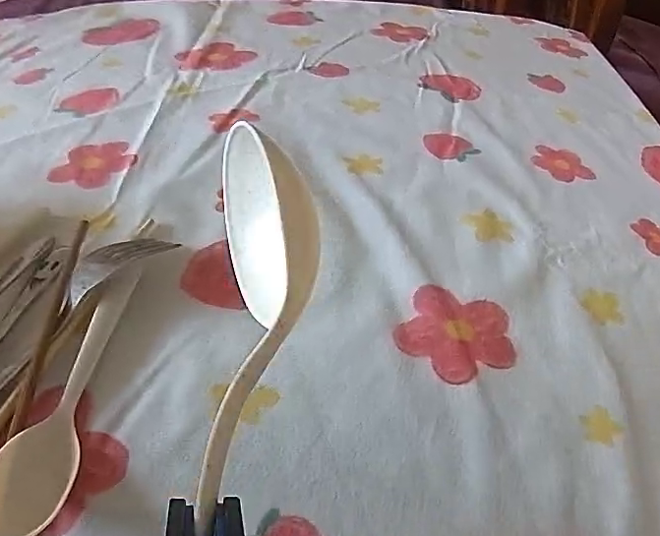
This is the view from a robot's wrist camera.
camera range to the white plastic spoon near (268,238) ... 154 mm
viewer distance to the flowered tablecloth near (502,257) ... 307 mm
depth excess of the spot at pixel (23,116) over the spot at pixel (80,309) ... 156 mm
